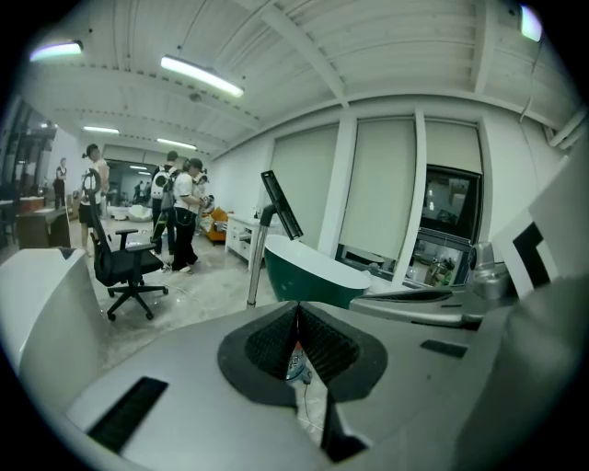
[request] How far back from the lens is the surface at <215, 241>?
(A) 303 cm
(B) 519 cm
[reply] A
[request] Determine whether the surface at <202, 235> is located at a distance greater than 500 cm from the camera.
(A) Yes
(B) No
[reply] B
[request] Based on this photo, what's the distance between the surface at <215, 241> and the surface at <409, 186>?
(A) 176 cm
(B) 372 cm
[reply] B
